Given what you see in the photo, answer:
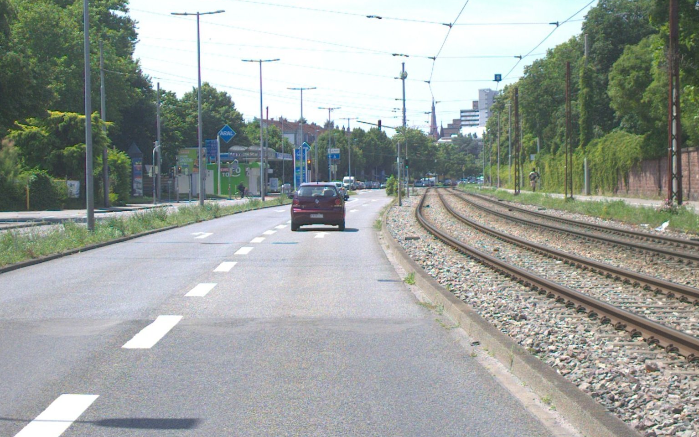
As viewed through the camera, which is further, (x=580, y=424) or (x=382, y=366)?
(x=382, y=366)

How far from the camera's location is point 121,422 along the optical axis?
398 inches

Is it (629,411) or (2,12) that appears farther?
(2,12)

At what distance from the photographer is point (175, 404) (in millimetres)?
10892

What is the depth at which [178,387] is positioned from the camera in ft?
38.8

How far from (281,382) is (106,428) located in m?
2.45

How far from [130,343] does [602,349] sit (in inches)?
178

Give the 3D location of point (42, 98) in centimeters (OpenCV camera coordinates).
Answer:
(-1438, -558, 7287)

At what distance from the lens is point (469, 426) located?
9.97m

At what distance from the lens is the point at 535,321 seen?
15.8m

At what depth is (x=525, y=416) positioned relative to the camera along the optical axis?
33.6 ft

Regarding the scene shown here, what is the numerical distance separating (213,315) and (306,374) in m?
5.63

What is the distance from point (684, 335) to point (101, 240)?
2218 centimetres

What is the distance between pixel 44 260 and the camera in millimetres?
28517

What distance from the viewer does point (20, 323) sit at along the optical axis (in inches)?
665

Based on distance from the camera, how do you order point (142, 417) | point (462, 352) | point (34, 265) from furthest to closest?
1. point (34, 265)
2. point (462, 352)
3. point (142, 417)

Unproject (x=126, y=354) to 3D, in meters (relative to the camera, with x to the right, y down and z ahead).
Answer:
(-1.97, 1.19, 13.78)

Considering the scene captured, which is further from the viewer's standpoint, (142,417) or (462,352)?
(462,352)

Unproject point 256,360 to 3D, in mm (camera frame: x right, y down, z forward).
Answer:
(-809, 1224, 13599)

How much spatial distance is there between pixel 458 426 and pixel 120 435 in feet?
7.01

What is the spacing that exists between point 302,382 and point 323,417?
1.70 m

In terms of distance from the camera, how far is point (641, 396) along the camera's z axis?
33.4ft

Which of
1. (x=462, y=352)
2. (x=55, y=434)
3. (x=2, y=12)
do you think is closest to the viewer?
(x=55, y=434)
